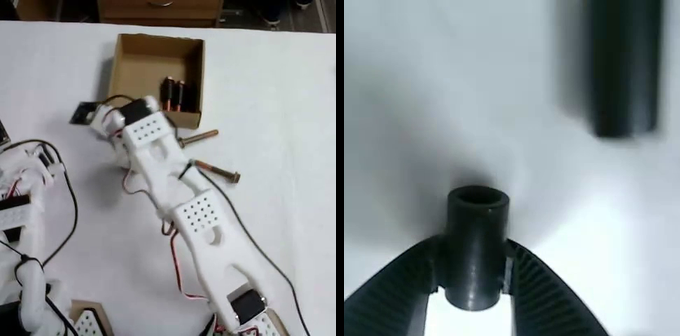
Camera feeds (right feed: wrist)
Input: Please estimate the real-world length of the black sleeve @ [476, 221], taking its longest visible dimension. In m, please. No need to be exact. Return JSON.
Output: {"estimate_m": 0.05}
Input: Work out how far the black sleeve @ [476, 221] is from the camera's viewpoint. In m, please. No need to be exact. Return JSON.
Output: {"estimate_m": 0.12}
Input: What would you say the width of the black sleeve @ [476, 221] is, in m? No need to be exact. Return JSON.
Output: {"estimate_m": 0.02}
